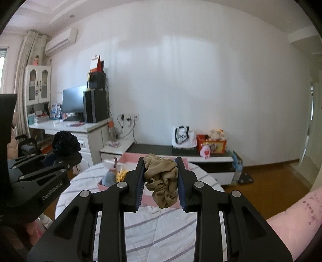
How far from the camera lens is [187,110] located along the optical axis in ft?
5.242

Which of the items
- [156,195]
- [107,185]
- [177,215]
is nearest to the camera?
[156,195]

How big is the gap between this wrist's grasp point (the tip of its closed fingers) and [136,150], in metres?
1.487

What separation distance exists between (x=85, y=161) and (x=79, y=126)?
1.474 ft

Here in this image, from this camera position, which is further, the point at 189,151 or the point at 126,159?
the point at 189,151

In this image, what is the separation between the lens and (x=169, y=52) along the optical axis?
1403 millimetres

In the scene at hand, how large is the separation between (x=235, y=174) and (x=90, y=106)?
2.075 m

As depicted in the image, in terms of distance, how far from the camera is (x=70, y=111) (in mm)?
1673

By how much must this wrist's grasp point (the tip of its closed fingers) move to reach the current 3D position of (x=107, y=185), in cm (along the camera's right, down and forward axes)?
(-17.6, 14.7, 23.4)

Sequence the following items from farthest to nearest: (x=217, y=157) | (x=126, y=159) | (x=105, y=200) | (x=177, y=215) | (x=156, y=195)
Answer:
1. (x=217, y=157)
2. (x=126, y=159)
3. (x=177, y=215)
4. (x=156, y=195)
5. (x=105, y=200)

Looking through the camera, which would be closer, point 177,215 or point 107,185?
point 177,215

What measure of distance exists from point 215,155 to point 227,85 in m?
0.945

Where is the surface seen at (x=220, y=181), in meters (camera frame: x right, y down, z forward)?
(0.765, 0.641, 1.340)

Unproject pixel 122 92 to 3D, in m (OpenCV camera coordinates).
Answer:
(-0.530, -0.538, 1.634)

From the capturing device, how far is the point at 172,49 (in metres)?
1.384

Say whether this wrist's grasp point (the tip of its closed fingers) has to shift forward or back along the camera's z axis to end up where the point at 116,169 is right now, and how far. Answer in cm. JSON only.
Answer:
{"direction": "forward", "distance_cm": 31.1}

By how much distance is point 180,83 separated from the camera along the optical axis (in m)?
1.509

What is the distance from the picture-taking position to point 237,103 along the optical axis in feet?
4.823

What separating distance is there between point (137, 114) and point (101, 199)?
1.672 meters

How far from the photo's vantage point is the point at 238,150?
64.77 inches

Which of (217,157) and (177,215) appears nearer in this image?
(177,215)

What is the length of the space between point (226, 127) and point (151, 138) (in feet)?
3.580

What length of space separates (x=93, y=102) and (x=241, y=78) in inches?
79.76

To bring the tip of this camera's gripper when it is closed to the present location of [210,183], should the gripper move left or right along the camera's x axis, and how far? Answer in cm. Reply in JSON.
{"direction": "right", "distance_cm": 20.9}

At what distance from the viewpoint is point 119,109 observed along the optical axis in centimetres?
170.7

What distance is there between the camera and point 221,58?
4.348 ft

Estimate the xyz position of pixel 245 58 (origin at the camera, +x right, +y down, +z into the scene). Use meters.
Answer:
(1.250, -1.051, 1.250)
